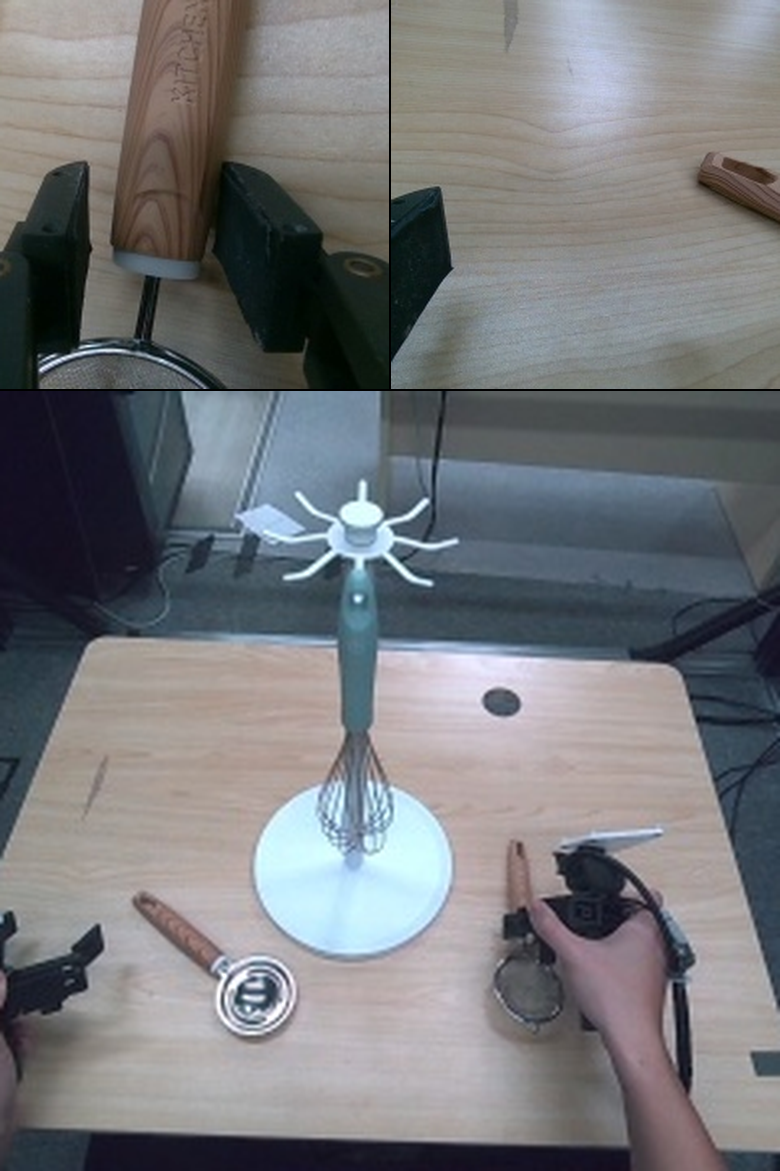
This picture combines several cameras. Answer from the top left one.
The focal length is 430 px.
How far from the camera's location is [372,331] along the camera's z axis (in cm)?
5.9

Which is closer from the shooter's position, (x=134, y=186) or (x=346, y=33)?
(x=134, y=186)

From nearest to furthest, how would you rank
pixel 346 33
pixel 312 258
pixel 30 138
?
pixel 312 258 → pixel 346 33 → pixel 30 138

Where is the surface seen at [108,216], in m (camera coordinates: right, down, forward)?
(-0.025, 0.006, 0.122)

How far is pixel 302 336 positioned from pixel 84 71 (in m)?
0.089

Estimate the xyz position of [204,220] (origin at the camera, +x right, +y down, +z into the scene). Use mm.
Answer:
(2, 5, 88)

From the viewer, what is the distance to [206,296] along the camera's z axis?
117 mm

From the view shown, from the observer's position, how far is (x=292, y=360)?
11.3 cm

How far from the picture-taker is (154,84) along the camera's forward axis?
0.083 meters

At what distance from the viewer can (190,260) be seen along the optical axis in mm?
87

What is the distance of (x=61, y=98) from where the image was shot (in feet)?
0.405

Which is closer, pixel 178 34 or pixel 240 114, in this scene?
pixel 178 34

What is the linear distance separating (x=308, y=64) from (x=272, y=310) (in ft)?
0.201

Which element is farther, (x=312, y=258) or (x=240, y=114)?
(x=240, y=114)

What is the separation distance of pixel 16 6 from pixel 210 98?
0.081 metres

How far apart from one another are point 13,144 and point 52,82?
0.077 feet

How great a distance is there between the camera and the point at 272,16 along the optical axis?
0.356 feet

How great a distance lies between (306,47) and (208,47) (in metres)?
0.035

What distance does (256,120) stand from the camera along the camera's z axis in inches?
4.37

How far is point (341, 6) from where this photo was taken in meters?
0.105

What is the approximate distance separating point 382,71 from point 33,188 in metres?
0.098

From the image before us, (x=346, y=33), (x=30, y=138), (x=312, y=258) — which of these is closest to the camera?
(x=312, y=258)

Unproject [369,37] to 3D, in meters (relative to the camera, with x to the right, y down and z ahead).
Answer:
(0.039, -0.036, 0.104)
